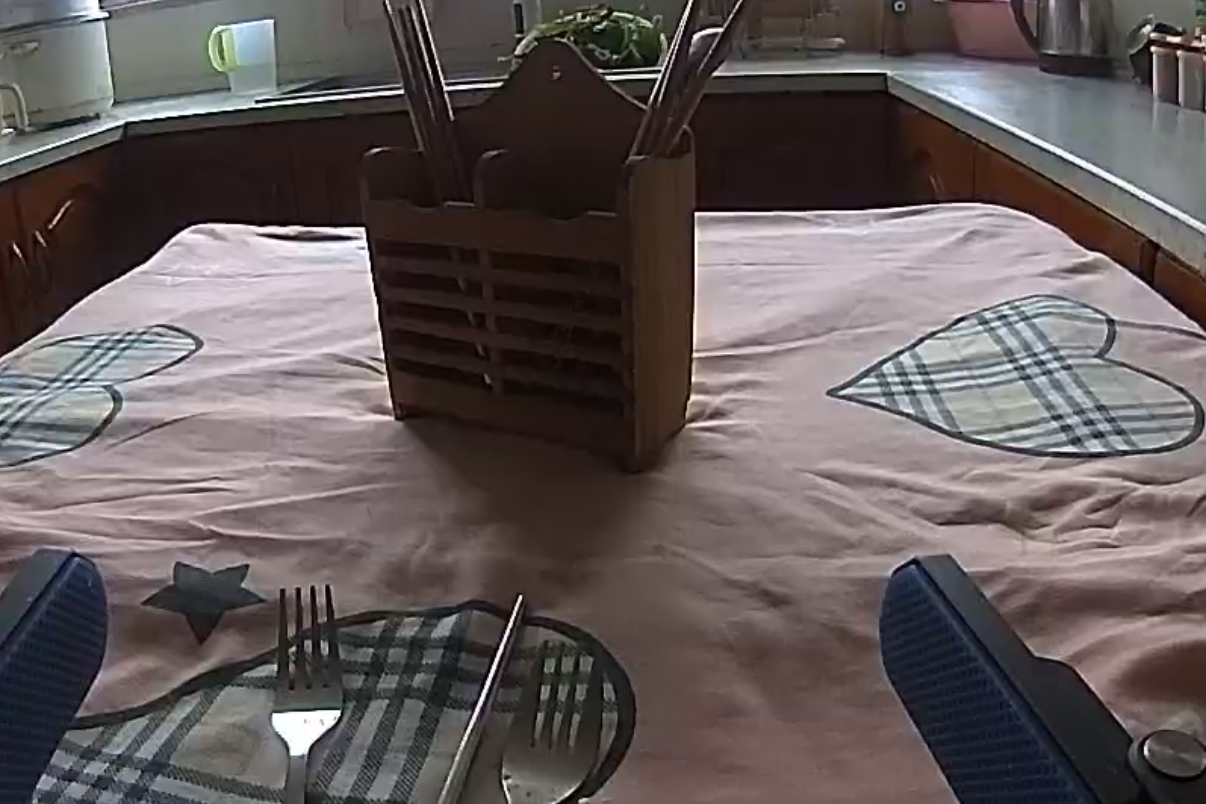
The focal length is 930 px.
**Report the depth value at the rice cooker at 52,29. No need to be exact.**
about 176 centimeters

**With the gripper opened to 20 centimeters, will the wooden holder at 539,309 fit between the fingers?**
yes

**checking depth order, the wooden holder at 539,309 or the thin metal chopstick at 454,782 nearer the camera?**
the thin metal chopstick

